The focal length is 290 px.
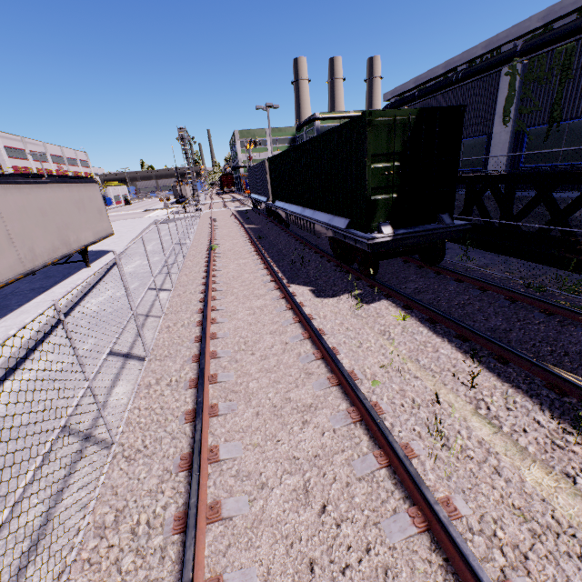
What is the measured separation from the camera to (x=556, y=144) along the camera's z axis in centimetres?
1144

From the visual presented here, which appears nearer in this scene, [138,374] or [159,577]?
[159,577]

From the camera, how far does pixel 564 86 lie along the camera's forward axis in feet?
35.1

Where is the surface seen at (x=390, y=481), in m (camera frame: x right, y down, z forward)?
(1.01, 1.93, 2.94)

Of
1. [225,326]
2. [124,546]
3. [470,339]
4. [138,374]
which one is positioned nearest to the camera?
[124,546]

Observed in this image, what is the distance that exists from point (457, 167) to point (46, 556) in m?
9.62

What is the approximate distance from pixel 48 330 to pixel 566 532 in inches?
432

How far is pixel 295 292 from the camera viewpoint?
777cm

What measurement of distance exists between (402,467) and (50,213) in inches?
522

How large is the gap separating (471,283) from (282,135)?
80.6 metres

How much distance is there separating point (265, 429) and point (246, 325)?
2.98 m

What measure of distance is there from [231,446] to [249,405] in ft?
2.34

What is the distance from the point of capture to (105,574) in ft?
8.17

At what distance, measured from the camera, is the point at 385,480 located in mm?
2955

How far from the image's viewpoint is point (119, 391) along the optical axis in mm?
4945

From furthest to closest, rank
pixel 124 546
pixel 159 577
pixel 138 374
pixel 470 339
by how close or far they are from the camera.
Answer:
pixel 138 374 → pixel 470 339 → pixel 124 546 → pixel 159 577

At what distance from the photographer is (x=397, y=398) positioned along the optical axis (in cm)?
402

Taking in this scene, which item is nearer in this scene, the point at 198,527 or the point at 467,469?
the point at 198,527

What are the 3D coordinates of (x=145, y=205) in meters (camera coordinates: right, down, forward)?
(-34.52, -20.45, 69.25)

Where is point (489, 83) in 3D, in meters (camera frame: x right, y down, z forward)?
(9.19, -9.61, 13.46)

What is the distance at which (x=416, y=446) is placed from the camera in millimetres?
3264

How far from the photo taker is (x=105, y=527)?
286cm
